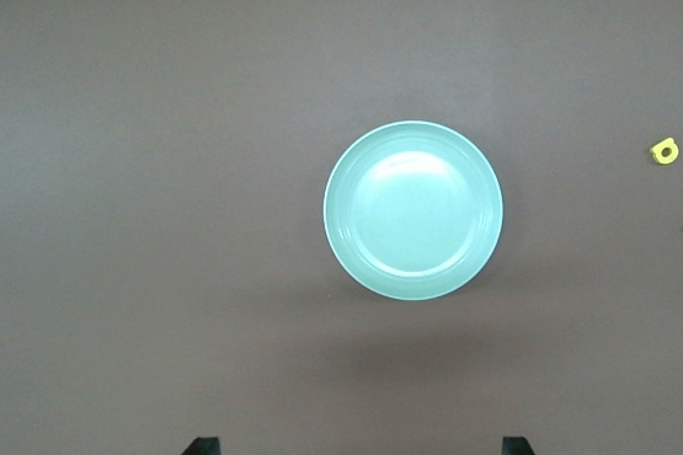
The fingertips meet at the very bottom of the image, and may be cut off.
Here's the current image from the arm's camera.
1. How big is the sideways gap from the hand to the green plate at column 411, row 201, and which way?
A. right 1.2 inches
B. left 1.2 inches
A.
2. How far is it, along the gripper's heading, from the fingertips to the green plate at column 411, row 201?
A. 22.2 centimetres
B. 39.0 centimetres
B.
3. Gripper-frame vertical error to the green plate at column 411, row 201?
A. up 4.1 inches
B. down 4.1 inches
A.
